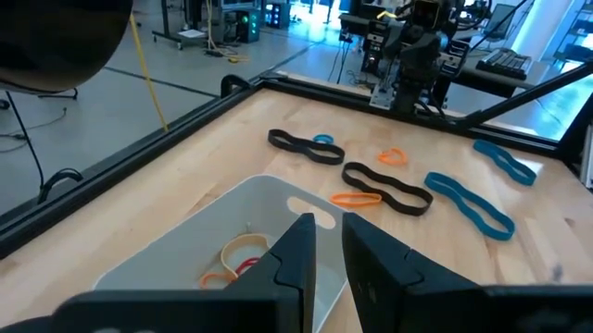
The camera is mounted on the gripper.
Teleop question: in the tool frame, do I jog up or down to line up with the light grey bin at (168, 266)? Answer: down
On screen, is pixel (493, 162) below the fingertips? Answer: no
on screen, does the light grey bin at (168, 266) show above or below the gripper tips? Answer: below
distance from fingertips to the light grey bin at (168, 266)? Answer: around 7.6 in
